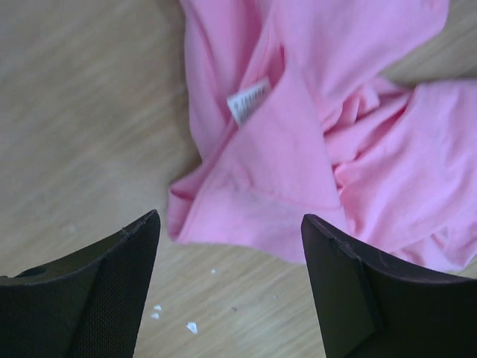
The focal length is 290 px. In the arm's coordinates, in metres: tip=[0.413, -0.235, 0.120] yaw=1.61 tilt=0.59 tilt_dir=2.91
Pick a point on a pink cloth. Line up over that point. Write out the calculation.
Pink cloth: at (350, 148)
Going straight down, the gripper lands at: (216, 177)
Error right in the image: about 0.106 m
Error up in the image: about 0.017 m
Image right, in the arm's axes = (cos(yaw), sin(yaw)) = (cos(1.61), sin(1.61)) = (-0.039, 0.999)
Image up, in the arm's axes = (-sin(yaw), cos(yaw)) = (-0.999, -0.039)
Move = error right * image right + error up * image up = 0.106 * (-0.039, 0.999) + 0.017 * (-0.999, -0.039) = (-0.021, 0.105) m
New position = tip + move = (0.413, -0.235) + (-0.021, 0.105) = (0.392, -0.130) m
Length of the move = sqrt((-0.021)^2 + 0.105^2) = 0.107 m
Lined up before the move (within 0.02 m)? 0.107 >= 0.02, so no
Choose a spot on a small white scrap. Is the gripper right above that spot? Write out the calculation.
Small white scrap: at (191, 326)
Going straight down, the gripper lands at: (216, 177)
Error right in the image: about -0.027 m
Error up in the image: about -0.172 m
Image right, in the arm's axes = (cos(yaw), sin(yaw)) = (cos(1.61), sin(1.61)) = (-0.039, 0.999)
Image up, in the arm's axes = (-sin(yaw), cos(yaw)) = (-0.999, -0.039)
Move = error right * image right + error up * image up = -0.027 * (-0.039, 0.999) + (-0.172) * (-0.999, -0.039) = (0.173, -0.020) m
New position = tip + move = (0.413, -0.235) + (0.173, -0.020) = (0.586, -0.255) m
Length of the move = sqrt(0.173^2 + (-0.020)^2) = 0.174 m
Lined up (within 0.02 m)? 0.174 >= 0.02, so no
